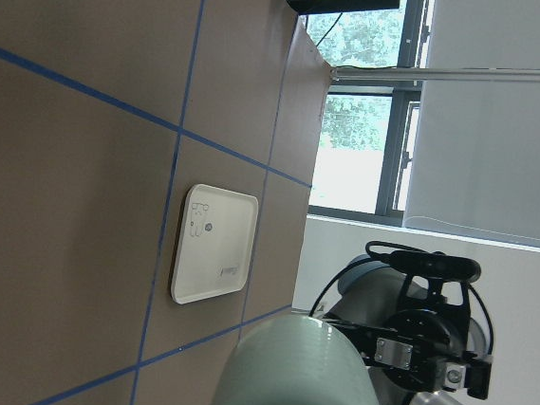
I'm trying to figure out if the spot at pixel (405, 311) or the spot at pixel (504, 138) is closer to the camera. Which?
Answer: The spot at pixel (405, 311)
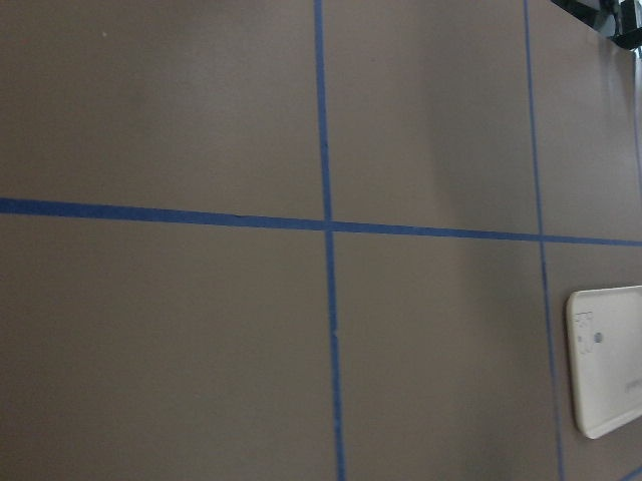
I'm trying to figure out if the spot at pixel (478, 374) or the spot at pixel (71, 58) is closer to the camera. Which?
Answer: The spot at pixel (71, 58)
